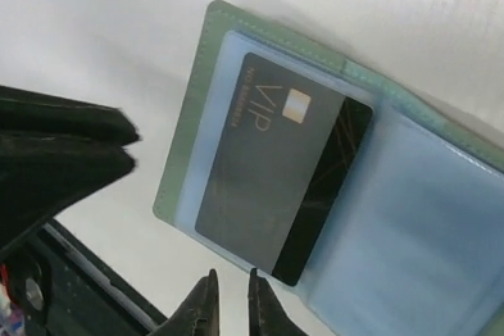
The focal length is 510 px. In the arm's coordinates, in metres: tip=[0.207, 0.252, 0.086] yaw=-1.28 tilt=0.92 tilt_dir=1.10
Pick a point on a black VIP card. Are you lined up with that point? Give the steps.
Black VIP card: pixel (293, 135)
Where the gripper would land if lowered vertically: (356, 237)
Error right in the picture ≈ -0.026 m
Error up in the picture ≈ 0.038 m
Picture right, in the arm's axes = (cos(yaw), sin(yaw)) = (cos(-1.28), sin(-1.28)) = (0.287, -0.958)
Picture up, in the arm's axes = (-sin(yaw), cos(yaw)) = (0.958, 0.287)
Move = error right · picture right + error up · picture up = -0.026 · (0.287, -0.958) + 0.038 · (0.958, 0.287) = (0.029, 0.036) m
Goal = tip + move = (0.207, 0.252) + (0.029, 0.036) = (0.236, 0.288) m
Distance to move = √(0.029² + 0.036²) = 0.046 m
Lined up (within 0.02 m)? 0.046 ≥ 0.02, so no
